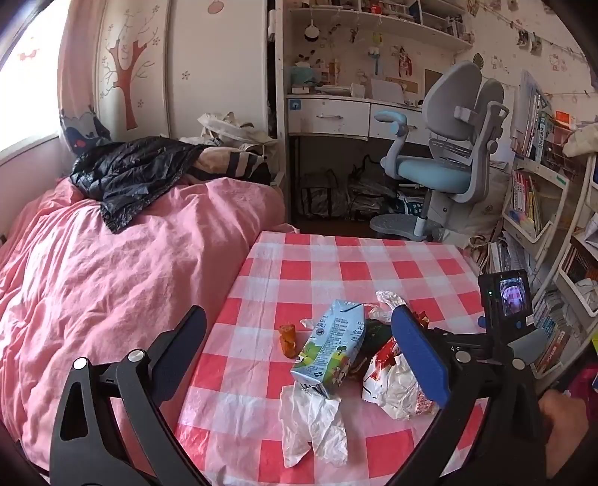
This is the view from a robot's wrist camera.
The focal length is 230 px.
What's the range from the camera to pixel 137,263 in centimeters? No need to be exact.
34 centimeters
Which is closer to where the photo was taken from, pixel 300,45 or pixel 270,85?
pixel 270,85
What's the camera-distance offset of pixel 296,291 beyond pixel 420,349 in centimeters? No need to be exact.
30 centimeters
